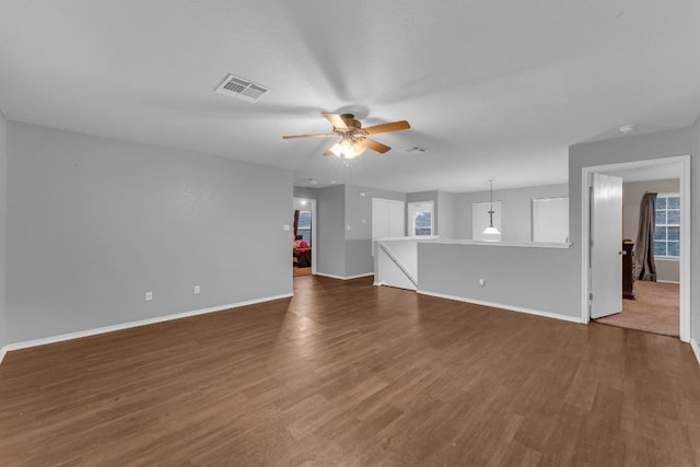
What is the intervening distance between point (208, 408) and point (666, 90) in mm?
4306

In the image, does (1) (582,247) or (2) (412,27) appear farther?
(1) (582,247)

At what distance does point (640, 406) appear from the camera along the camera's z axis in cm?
211

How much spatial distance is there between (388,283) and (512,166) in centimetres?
341

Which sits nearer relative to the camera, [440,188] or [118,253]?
[118,253]

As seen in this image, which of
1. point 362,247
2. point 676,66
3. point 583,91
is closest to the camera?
point 676,66

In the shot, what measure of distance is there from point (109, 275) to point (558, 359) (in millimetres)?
5061

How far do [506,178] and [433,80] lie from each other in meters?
5.40

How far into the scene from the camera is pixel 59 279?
11.2 ft

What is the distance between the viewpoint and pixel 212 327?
386 cm

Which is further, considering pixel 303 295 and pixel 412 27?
pixel 303 295

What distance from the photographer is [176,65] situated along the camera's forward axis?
6.92 feet

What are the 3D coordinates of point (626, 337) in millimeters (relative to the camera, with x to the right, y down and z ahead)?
(3147, 1184, 3447)

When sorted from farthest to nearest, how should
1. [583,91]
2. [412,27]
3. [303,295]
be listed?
[303,295]
[583,91]
[412,27]

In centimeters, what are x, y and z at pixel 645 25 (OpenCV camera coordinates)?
(164, -116, 168)

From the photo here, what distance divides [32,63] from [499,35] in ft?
10.1

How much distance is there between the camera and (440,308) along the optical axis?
15.4 ft

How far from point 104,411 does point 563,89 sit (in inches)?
166

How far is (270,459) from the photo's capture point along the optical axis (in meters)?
1.64

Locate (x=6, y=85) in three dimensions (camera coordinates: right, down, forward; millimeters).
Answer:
(-2730, -1172, 2400)

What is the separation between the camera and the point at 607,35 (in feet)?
5.80

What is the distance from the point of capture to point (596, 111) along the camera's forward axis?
2.90m

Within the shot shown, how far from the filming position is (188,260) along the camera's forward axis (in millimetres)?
4371
